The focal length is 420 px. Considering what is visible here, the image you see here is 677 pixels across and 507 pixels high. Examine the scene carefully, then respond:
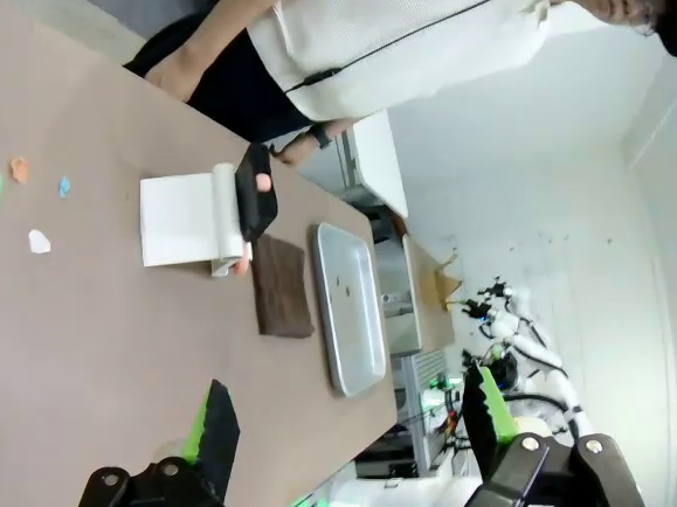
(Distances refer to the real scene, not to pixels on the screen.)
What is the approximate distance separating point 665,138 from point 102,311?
3564 mm

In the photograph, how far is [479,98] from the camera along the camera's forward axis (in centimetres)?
286.7

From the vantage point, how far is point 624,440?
3082mm

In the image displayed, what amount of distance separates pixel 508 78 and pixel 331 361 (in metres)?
2.581

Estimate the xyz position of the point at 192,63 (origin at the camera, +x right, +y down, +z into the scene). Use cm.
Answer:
(-23.8, -31.4, 61.9)

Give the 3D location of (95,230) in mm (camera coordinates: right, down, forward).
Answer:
(-245, -26, 379)

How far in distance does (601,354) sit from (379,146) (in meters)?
3.171

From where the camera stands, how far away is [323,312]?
0.830m

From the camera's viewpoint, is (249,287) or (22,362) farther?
(249,287)

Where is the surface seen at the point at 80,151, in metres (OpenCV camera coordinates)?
(-0.267, -0.110, 0.374)

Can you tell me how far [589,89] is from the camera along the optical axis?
259.6 cm

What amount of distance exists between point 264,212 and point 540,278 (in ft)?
12.823

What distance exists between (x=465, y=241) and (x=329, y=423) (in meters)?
3.636

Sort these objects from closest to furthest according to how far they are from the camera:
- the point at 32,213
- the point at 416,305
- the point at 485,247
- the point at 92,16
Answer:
the point at 32,213, the point at 92,16, the point at 416,305, the point at 485,247

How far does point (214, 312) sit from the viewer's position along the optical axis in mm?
532

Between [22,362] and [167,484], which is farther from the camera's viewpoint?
[22,362]

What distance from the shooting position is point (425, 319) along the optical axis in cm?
227.2

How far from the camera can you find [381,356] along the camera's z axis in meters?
1.065

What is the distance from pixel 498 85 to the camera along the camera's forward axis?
2.687m

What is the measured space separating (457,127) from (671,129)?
1.750m

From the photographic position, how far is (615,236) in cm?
345.1

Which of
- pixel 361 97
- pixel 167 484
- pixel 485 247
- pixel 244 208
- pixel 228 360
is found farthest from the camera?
pixel 485 247

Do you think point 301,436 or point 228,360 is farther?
point 301,436
